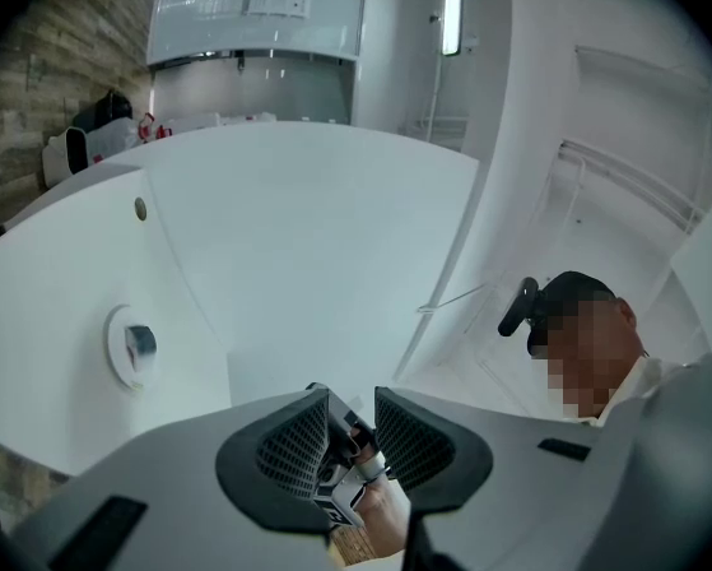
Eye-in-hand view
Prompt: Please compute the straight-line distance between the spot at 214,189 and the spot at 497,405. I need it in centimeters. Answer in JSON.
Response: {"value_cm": 357.0}

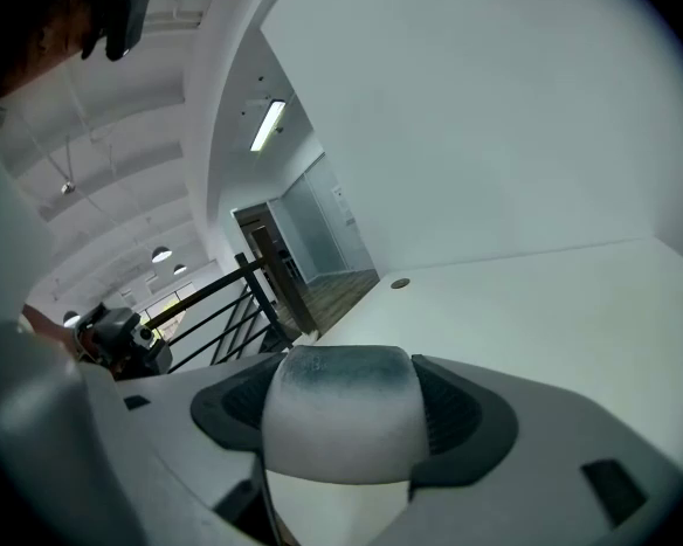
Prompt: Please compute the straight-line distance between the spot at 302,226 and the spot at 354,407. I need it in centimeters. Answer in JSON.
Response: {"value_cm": 459.1}

